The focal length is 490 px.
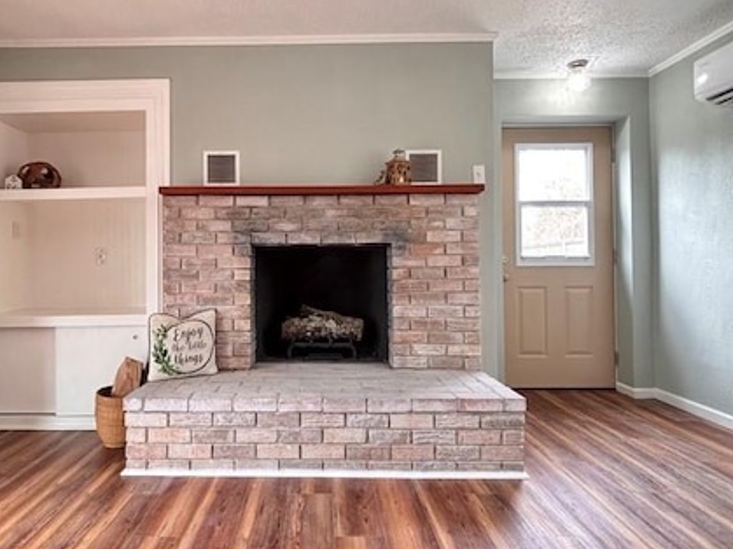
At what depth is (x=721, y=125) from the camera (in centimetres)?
299

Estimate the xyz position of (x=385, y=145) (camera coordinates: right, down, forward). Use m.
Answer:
(0.09, -0.73, 2.76)

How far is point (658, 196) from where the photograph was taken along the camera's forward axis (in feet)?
11.6

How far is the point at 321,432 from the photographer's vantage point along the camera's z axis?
7.16 ft

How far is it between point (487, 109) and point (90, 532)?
2.72 metres

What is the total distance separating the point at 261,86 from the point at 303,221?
2.70 ft

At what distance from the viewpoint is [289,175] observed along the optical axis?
2710mm

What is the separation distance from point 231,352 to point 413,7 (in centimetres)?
202

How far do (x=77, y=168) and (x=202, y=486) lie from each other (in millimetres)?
2296

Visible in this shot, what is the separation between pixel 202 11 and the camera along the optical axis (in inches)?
91.4

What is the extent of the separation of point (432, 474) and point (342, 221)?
4.33ft

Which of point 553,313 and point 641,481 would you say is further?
point 553,313

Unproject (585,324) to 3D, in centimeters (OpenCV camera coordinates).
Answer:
(157, 36, 379)

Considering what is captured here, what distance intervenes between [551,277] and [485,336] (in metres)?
1.21

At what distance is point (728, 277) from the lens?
9.78 feet

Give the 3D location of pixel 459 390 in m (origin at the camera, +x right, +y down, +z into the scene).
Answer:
(0.41, 0.53, 2.33)

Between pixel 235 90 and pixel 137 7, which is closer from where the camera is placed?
pixel 137 7

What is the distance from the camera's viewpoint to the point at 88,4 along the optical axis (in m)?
2.19

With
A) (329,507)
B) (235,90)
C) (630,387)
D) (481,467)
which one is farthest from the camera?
(630,387)

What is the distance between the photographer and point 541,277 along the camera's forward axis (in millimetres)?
3755

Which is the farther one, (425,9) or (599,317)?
(599,317)

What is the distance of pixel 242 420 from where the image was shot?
214 cm

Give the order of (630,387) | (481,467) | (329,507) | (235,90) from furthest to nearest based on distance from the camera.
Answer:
(630,387)
(235,90)
(481,467)
(329,507)
